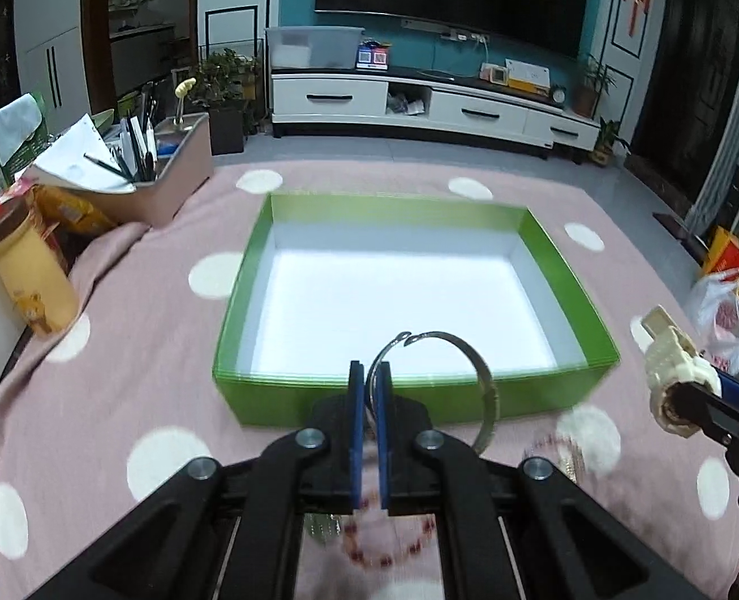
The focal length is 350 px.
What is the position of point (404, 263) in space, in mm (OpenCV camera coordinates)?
(37, -39, 370)

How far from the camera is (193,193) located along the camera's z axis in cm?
44.9

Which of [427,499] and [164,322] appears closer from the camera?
[427,499]

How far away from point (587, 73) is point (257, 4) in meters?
2.141

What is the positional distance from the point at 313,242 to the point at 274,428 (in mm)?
202

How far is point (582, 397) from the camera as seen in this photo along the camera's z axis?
0.788 feet

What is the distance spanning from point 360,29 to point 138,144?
1.502 meters

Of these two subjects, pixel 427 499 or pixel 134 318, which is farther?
pixel 134 318

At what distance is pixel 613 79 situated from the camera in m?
1.664

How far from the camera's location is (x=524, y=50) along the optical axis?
1.609 meters

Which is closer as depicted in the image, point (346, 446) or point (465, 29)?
point (346, 446)

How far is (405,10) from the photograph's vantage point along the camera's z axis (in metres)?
1.425

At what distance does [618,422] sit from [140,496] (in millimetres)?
396

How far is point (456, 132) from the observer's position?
1.788 m

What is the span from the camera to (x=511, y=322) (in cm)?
32.2

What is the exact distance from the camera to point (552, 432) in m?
0.243

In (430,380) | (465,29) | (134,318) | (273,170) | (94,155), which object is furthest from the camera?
(465,29)

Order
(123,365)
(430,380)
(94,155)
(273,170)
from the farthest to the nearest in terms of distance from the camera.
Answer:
(273,170)
(94,155)
(123,365)
(430,380)

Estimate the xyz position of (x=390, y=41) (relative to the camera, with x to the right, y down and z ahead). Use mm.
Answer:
(124, -1495, 1609)

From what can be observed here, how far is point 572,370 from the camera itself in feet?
0.654

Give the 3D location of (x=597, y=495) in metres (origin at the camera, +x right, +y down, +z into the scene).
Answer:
(0.181, 0.158, 0.200)

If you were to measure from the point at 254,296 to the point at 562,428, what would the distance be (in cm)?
28.1

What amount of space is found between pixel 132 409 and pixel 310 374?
15.4 centimetres
